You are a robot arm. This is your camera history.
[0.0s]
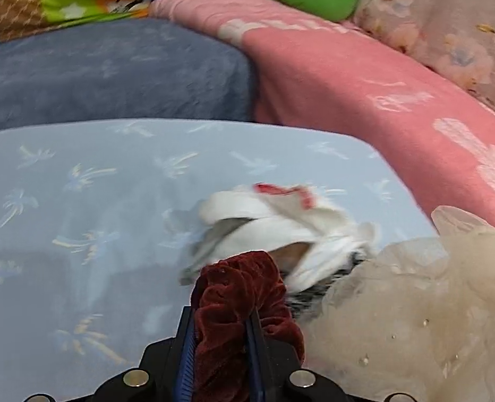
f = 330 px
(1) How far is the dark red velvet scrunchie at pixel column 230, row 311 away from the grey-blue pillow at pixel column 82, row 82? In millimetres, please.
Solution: 496
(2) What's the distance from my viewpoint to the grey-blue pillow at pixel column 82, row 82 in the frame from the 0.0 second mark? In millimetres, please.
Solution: 468
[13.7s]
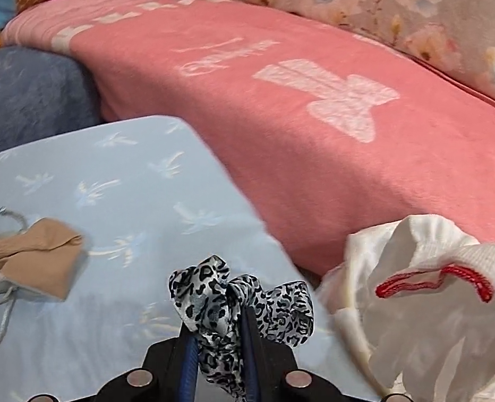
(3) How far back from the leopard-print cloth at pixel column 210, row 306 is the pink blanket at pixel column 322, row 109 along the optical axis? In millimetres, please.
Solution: 353
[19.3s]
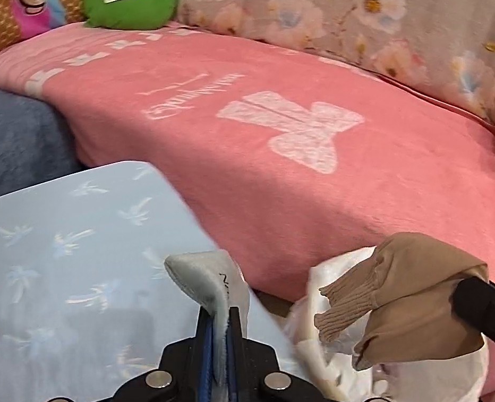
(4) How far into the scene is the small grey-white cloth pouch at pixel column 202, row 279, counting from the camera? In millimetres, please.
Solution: 112
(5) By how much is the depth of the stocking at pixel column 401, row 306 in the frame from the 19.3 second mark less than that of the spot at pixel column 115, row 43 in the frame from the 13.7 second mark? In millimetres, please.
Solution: 419
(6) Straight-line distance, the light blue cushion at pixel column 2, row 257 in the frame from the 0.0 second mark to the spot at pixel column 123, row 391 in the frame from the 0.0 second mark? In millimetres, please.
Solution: 228
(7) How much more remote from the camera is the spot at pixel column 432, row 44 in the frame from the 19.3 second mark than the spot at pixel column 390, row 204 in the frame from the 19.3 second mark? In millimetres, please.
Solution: 319
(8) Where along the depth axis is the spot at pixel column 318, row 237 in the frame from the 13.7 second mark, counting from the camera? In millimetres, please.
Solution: 477
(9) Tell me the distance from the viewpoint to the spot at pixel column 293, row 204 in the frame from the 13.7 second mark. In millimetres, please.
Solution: 479
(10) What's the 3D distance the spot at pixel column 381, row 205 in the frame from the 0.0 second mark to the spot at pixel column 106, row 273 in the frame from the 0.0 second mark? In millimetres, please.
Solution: 310
